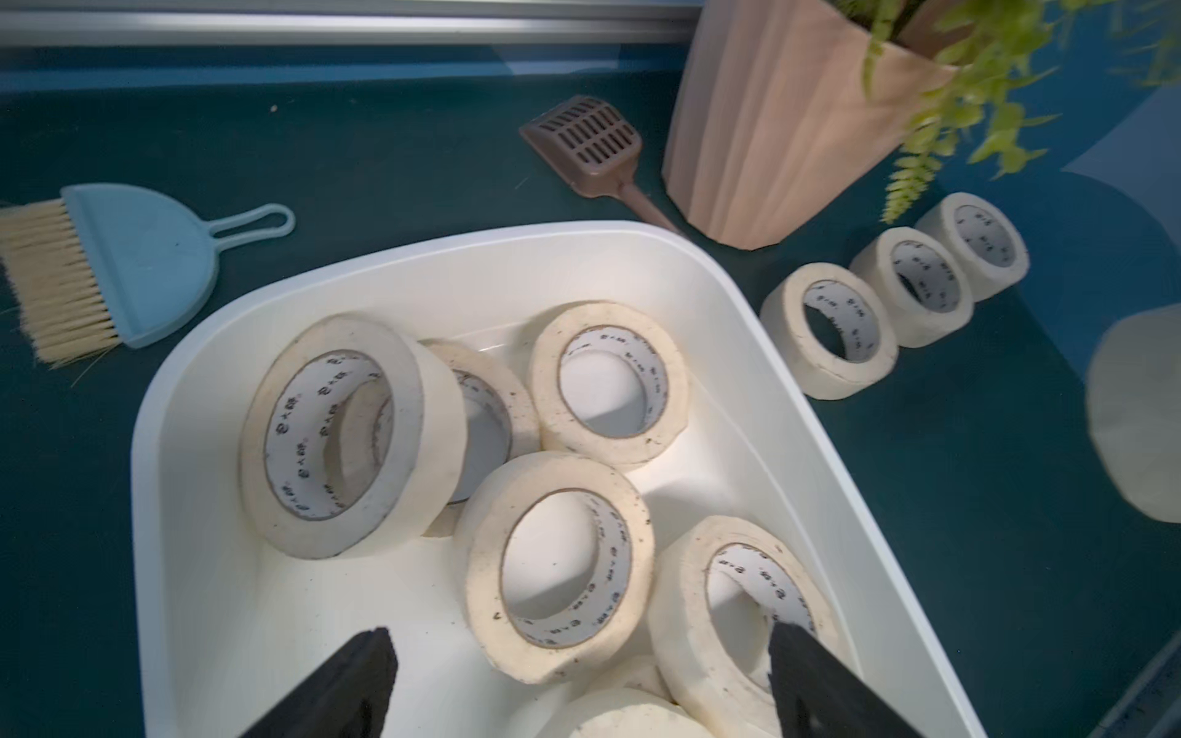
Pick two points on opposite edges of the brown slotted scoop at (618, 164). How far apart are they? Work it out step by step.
Physical size ≈ 7.3 cm
Opposite edges: (585, 197), (642, 142)
Size in the image = √((642 − 585)² + (197 − 142)²) = 79 px
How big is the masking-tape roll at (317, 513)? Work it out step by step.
Physical size ≈ 11.2 cm
Opposite edges: (254, 397), (448, 498)
Size in the image = √((448 − 254)² + (498 − 397)²) = 219 px
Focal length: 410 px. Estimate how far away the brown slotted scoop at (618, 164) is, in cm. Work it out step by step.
Distance = focal length × physical size / size in the image = 410 × 7.3 / 79 = 37.9 cm
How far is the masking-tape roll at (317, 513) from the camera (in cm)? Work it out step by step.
Distance = focal length × physical size / size in the image = 410 × 11.2 / 219 = 21.0 cm
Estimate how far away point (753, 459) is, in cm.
29.0
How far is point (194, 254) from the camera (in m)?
0.272
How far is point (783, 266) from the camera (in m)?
0.404
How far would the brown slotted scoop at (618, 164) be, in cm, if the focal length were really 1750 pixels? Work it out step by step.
Distance = focal length × physical size / size in the image = 1750 × 7.3 / 79 = 161.7 cm
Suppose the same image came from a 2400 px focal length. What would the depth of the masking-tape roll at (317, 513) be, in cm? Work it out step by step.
Distance = focal length × physical size / size in the image = 2400 × 11.2 / 219 = 122.7 cm
